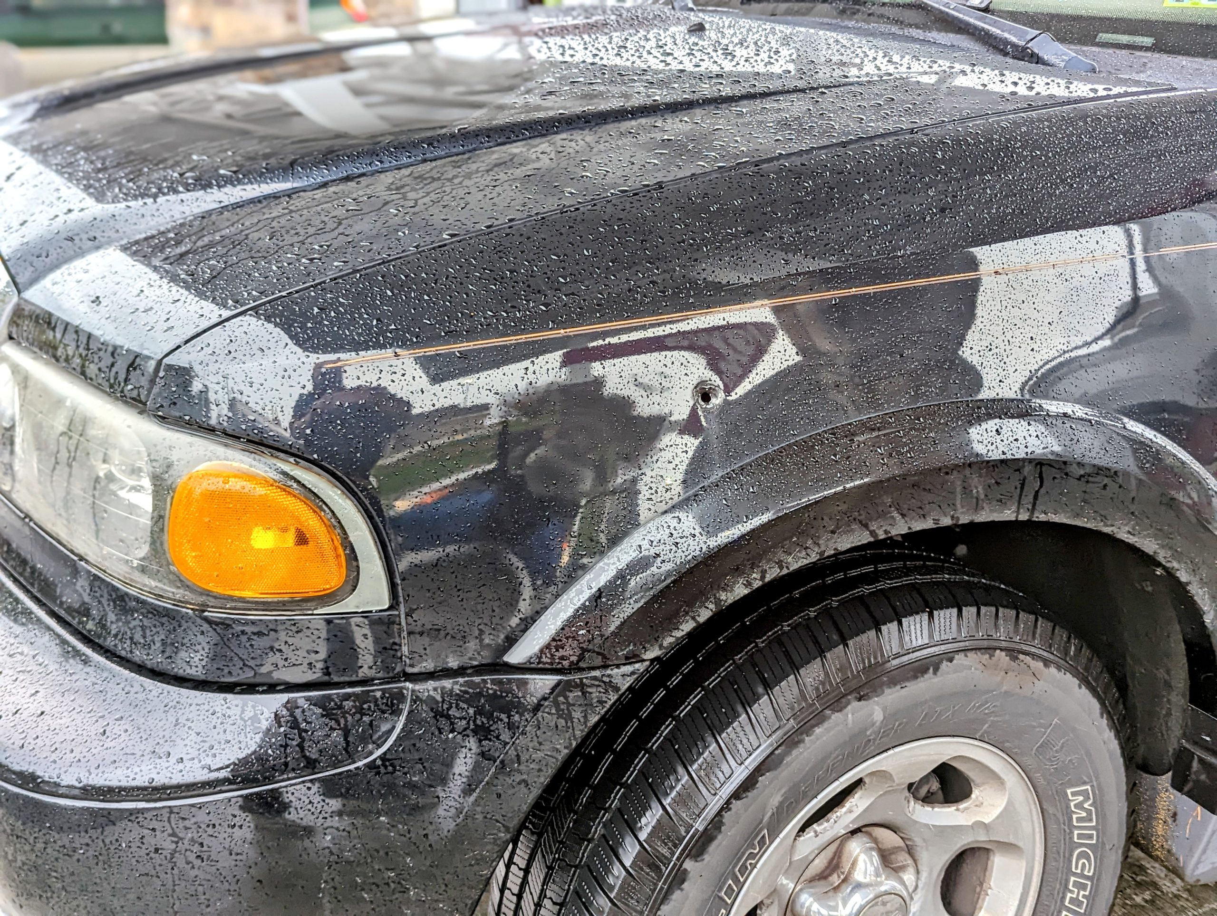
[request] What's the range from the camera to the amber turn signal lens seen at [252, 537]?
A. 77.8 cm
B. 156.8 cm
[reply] B. 156.8 cm
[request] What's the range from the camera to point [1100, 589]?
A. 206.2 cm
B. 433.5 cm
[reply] A. 206.2 cm
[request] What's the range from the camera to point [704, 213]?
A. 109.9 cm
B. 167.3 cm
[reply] B. 167.3 cm
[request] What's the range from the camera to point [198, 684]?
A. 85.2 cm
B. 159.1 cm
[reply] B. 159.1 cm
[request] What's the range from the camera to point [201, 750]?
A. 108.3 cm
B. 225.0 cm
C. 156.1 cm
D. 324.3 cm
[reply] C. 156.1 cm
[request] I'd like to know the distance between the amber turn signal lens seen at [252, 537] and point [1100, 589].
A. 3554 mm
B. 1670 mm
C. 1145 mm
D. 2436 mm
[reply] C. 1145 mm
